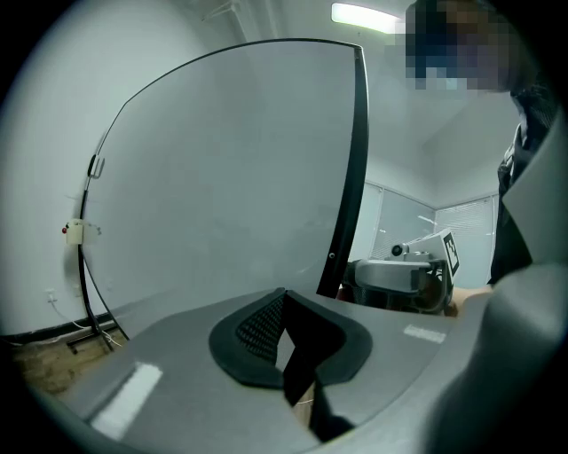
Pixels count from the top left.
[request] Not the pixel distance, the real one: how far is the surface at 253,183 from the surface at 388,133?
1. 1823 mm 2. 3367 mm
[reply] 2.
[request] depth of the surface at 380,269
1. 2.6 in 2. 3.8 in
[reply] 2.
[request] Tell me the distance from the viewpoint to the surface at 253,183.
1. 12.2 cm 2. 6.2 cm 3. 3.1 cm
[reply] 1.
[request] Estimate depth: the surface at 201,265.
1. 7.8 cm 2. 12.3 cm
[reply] 2.
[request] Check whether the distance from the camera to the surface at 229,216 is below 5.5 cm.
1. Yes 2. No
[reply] 2.
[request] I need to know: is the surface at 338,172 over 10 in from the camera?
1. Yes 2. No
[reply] 2.
